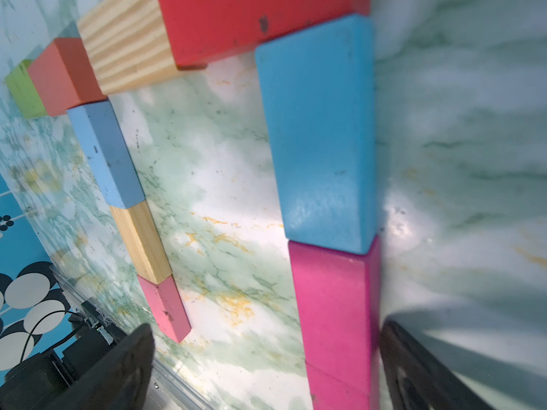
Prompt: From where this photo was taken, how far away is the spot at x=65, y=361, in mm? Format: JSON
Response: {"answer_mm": 378}

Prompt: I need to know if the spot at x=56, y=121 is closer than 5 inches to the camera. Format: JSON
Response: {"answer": false}

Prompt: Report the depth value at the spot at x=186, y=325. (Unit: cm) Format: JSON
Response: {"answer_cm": 19.6}

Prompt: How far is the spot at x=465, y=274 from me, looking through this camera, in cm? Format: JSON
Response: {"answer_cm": 7.4}

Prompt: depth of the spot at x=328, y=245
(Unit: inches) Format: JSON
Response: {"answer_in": 3.0}

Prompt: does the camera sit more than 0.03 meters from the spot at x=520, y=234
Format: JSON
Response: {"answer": true}

